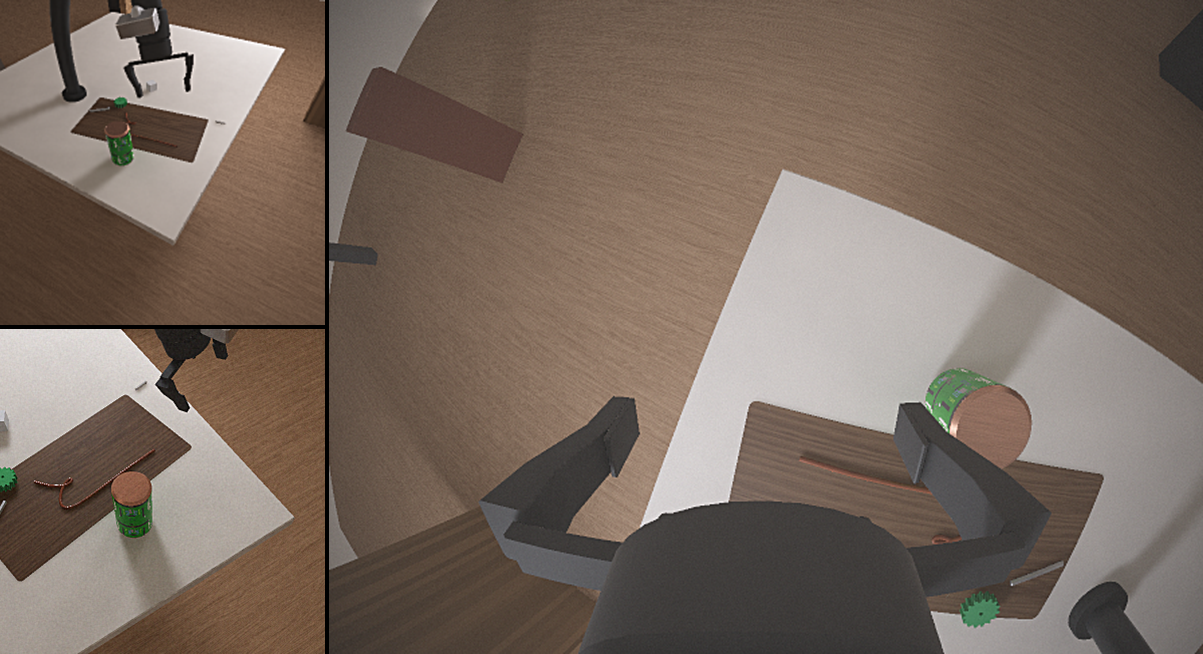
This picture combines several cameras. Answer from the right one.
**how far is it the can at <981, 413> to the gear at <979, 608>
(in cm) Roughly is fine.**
30 cm

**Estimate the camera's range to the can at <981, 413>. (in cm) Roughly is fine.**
25 cm

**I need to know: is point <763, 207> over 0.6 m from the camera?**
Yes

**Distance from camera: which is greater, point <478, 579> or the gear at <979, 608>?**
Point <478, 579>

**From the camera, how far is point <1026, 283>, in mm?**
347 mm

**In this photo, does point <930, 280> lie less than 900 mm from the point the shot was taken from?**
Yes

